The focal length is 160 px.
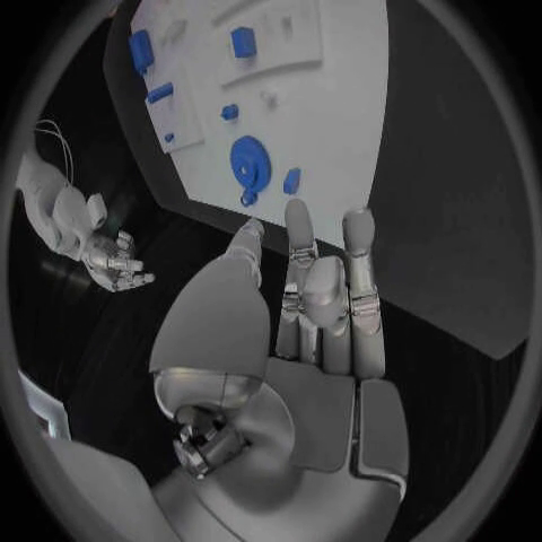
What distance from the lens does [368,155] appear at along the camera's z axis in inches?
4.39

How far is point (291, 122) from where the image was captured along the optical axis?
12.8 centimetres

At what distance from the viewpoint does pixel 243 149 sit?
0.527ft

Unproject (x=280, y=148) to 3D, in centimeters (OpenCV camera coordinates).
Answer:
(0.8, -10.9, 15.3)

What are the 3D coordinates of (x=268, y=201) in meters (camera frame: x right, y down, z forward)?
(-0.008, -0.079, 0.214)

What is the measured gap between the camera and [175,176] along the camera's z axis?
1.026ft

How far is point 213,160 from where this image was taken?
21.3 centimetres

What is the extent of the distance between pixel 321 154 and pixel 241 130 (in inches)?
3.94

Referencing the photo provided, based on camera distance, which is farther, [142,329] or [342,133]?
[142,329]

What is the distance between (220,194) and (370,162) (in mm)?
241

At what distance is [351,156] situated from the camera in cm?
12.3

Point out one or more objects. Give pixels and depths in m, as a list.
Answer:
- disc (248, 166): 0.165 m

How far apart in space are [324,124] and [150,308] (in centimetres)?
98.7

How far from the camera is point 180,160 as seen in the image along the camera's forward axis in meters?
0.252

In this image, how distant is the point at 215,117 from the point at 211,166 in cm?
7.5

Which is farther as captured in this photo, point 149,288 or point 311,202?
point 149,288

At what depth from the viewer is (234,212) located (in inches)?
11.19

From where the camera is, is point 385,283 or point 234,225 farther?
point 234,225
